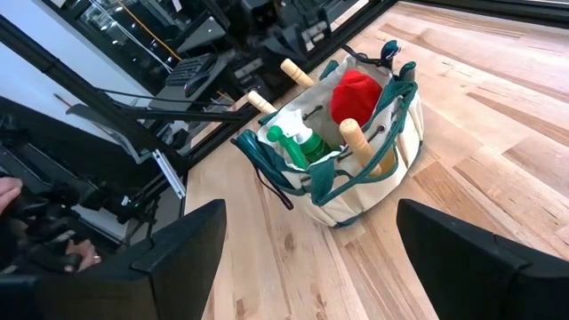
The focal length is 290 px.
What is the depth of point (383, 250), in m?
0.340
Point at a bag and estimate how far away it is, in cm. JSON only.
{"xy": [334, 191], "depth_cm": 28.2}
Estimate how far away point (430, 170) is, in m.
0.367
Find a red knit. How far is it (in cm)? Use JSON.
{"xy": [356, 92], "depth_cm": 30.1}
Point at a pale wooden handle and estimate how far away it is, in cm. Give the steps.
Position in the image: (255, 99)
Edges: (248, 93), (271, 112)
Apparent span = sqrt((271 - 248)**2 + (112 - 93)**2) = 30 px
Real span ~ 4.3 cm
Depth = focal length * real span / apparent span = 290 * 4.3 / 30 = 41.6 cm
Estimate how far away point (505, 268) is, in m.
0.060
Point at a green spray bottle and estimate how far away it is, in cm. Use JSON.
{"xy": [303, 143], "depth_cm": 35.9}
